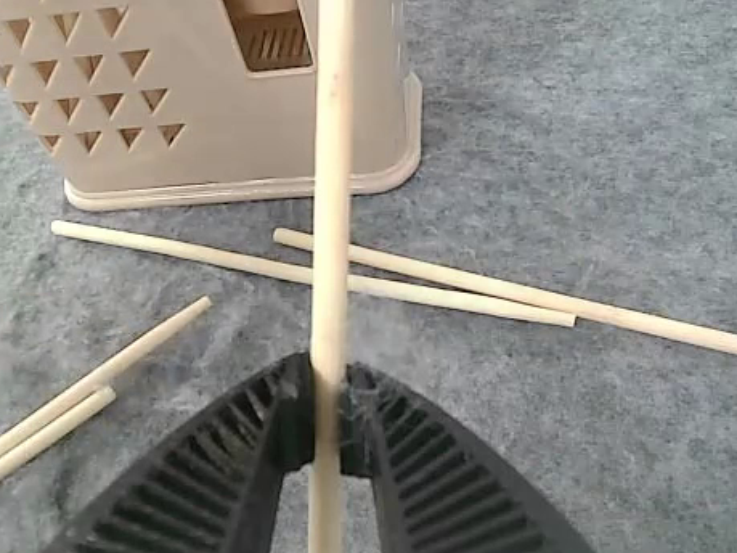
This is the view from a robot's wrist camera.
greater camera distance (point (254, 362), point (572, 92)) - point (572, 92)
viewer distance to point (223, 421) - 110 mm
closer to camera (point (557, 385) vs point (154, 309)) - point (557, 385)
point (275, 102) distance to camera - 246 mm
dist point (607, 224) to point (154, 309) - 151 mm
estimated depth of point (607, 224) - 236 mm
